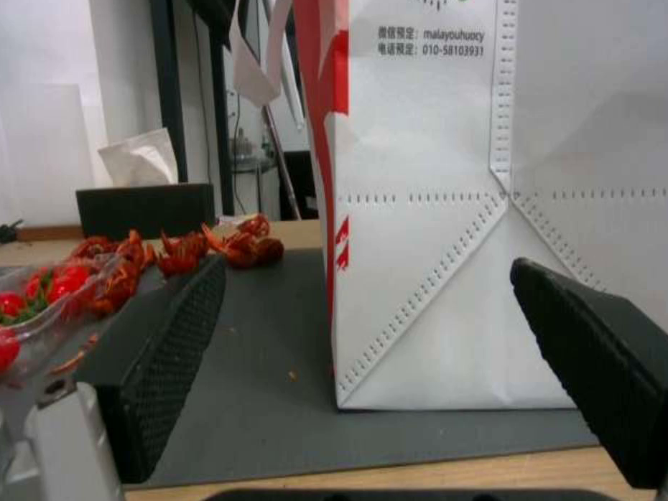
(1) Which is the closer of the two, the point at column 550, row 355 or the point at column 342, row 453?
A. the point at column 342, row 453 B. the point at column 550, row 355
Solution: B
(2) Determine whether the point at column 603, row 25 is positioned farther from the camera than the point at column 182, row 47.
A. Yes B. No
Solution: B
(3) Report the depth value at the point at column 429, row 65.
A. 30 cm B. 19 cm
Solution: B
